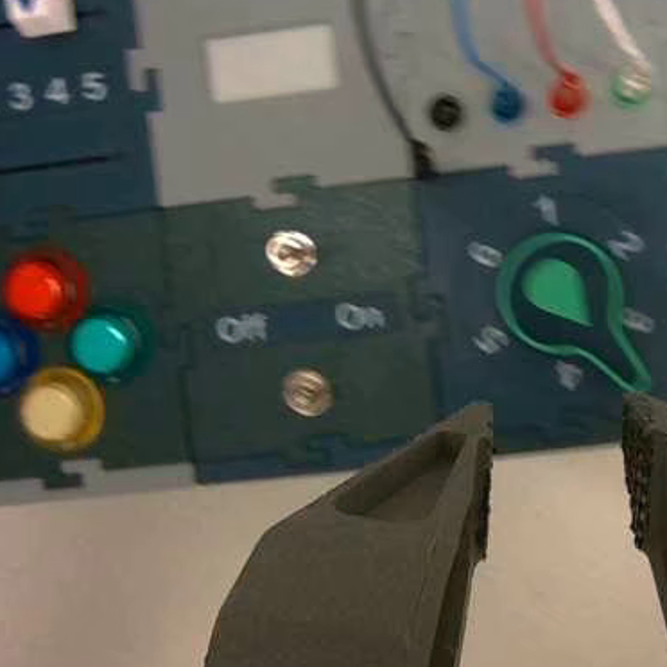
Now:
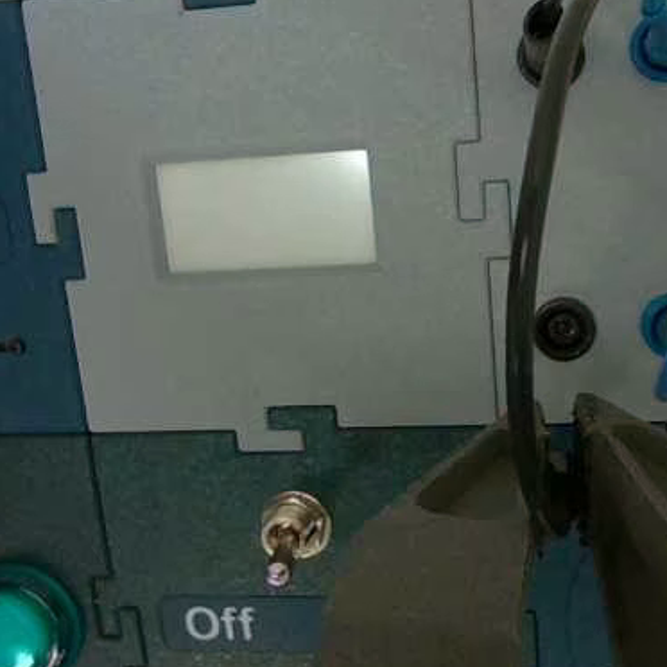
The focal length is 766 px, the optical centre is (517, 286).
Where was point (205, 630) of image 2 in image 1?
[234, 335]
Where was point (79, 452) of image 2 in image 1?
[151, 222]
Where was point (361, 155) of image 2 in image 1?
[327, 26]
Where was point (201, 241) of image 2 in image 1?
[233, 82]
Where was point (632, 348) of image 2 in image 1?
[485, 121]
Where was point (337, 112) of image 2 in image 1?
[313, 2]
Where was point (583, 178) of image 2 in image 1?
[451, 28]
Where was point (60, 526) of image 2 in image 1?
[139, 272]
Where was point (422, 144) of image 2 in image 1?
[361, 16]
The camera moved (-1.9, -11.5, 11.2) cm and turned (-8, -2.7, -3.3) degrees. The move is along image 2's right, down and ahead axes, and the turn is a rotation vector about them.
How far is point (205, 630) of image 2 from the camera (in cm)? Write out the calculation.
Same point in image 1: (234, 335)
Lens distortion: small
Without the rotation = (234, 335) rotated by (8, 2.7, 3.3) degrees = (275, 213)
Parallax in y = 213 - 630 = -417 px
Pixels from centre = 213 - 286 = -73 px
Depth = (focal length * move down - pixels from centre * move ahead) / parallax = (766 * (-11.5) - (-73) * 11.2) / (-417) = (-8809 - (-817.6)) / (-417) = -7991.4 / (-417) = 19.2 cm
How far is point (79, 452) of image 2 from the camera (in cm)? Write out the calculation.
Same point in image 1: (151, 222)
Lens distortion: small
Without the rotation = (151, 222) rotated by (8, 2.7, 3.3) degrees = (194, 95)
Parallax in y = 95 - 452 = -357 px
Pixels from centre = 95 - 286 = -191 px
Depth = (focal length * move down - pixels from centre * move ahead) / parallax = (766 * (-11.5) - (-191) * 11.2) / (-357) = (-8809 - (-2139.2)) / (-357) = -6669.8 / (-357) = 18.7 cm
